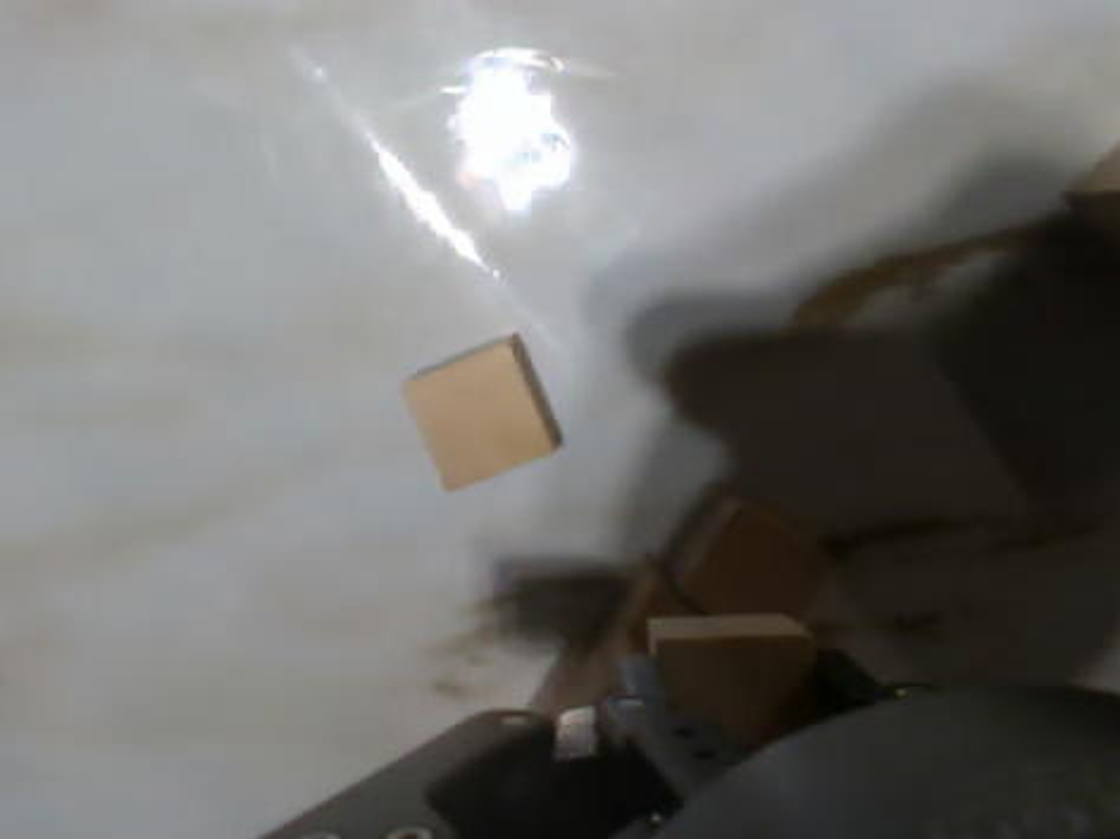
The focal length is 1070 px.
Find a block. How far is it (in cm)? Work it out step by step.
Position in the image: (475, 396)
Edges: (425, 438), (539, 390)
Size in pixels = √((539 − 425)² + (438 − 390)²) = 124 px
Real size ≈ 3.1 cm
Depth = focal length × real size ÷ size in pixels = 1070 × 3.1 ÷ 124 = 26.8 cm
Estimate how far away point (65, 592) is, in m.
0.310
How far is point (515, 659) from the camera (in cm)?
31.1
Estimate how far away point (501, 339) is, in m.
0.269
